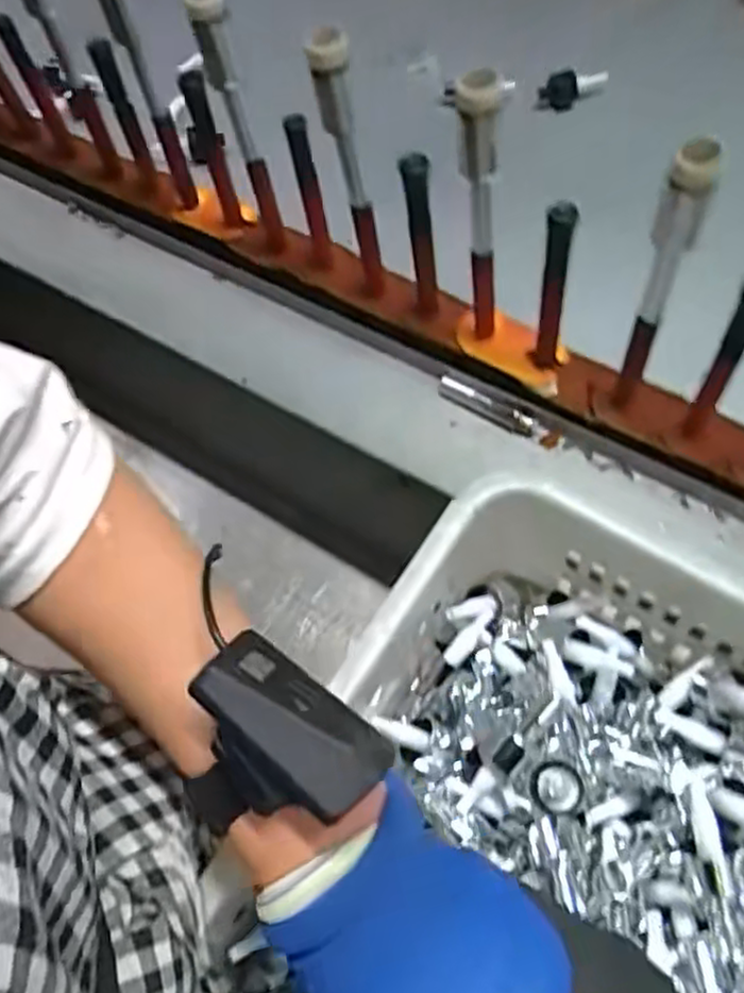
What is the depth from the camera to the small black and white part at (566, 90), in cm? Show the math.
Edges: (538, 87), (600, 93)
Physical size across the line of sight ≈ 6.4 cm
Size in pixels = sqrt((600 - 538)^2 + (93 - 87)^2) = 62 px
Focal length ≈ 770 px
Distance = focal length * physical size / size in pixels = 770 * 6.4 / 62 = 79.5 cm
